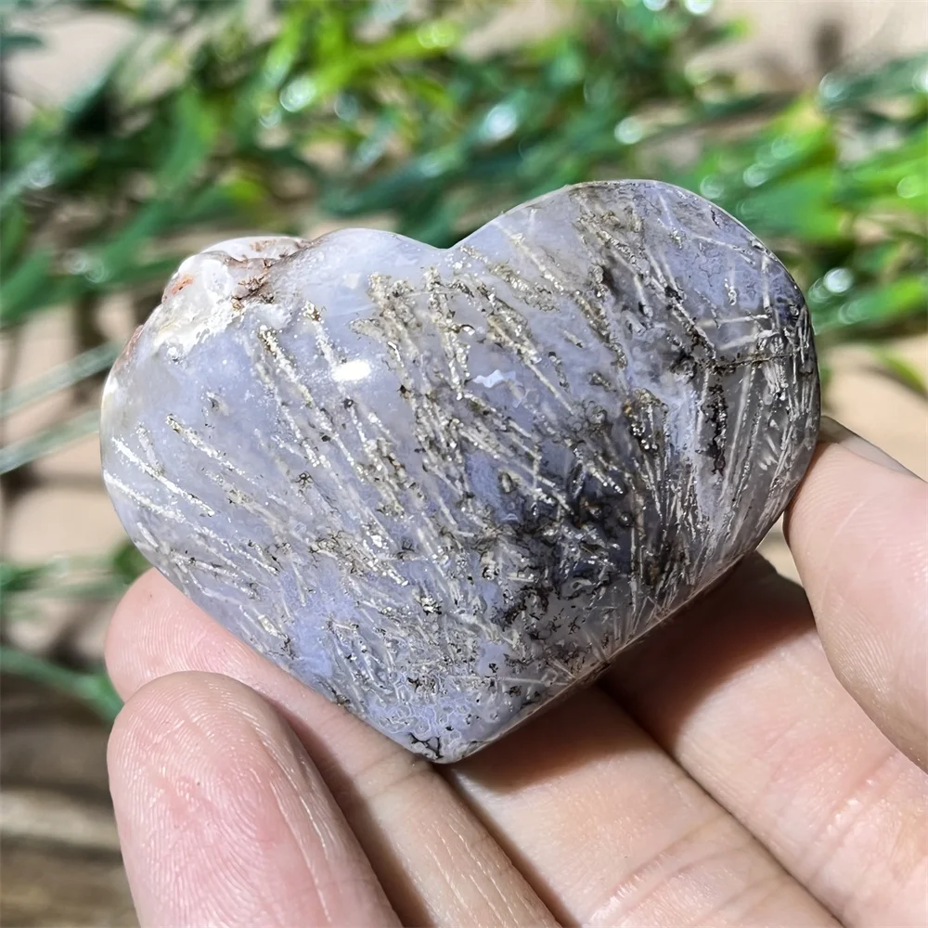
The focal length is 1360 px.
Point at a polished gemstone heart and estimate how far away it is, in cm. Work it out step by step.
Position in the image: (464, 448)
Opposite edges: (124, 515), (815, 370)
Size in the image = sqrt((815 - 124)**2 + (515 - 370)**2) = 706 px
Physical size ~ 5.8 cm
Distance from the camera = focal length * physical size / size in the image = 1360 * 5.8 / 706 = 11.2 cm
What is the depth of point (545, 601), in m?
0.113
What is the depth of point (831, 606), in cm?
11.4
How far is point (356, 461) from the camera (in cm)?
11.0
